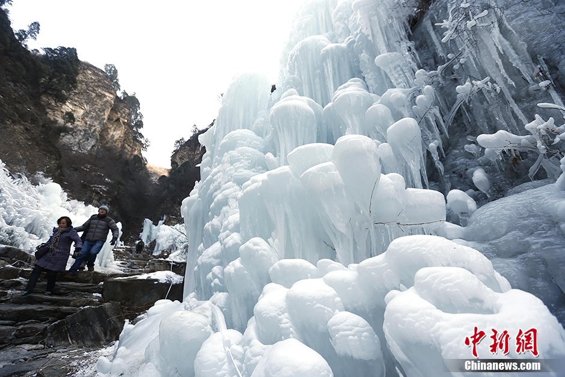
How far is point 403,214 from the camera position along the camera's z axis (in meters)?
2.43

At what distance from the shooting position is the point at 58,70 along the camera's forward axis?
2016 centimetres

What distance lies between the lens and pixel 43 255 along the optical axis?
4625mm

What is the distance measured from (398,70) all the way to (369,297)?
4.43 metres

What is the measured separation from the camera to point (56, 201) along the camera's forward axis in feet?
40.8

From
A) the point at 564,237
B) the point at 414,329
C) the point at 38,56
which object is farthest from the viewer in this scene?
the point at 38,56

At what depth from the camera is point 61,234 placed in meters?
4.79

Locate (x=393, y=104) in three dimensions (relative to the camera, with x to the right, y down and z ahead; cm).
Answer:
(166, -125, 406)

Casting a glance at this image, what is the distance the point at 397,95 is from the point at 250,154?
2415mm

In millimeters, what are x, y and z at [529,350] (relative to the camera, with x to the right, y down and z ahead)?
(907, 595, 1001)

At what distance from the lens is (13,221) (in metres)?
9.36

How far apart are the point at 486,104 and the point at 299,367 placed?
4.73 m

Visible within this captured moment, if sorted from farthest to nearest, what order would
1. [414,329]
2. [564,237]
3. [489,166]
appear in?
[489,166] > [564,237] > [414,329]

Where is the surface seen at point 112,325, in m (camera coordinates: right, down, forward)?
(-2.60, 2.09, 4.17)

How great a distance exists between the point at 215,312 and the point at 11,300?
3857 mm

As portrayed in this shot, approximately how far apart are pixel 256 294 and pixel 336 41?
5858 millimetres

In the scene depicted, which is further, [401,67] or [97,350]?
[401,67]

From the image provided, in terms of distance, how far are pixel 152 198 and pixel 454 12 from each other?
25.0 meters

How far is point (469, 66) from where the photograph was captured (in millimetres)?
4496

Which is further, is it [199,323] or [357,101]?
[357,101]

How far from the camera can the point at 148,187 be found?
2533cm

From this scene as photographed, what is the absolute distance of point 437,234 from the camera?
9.12ft

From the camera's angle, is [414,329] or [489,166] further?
[489,166]
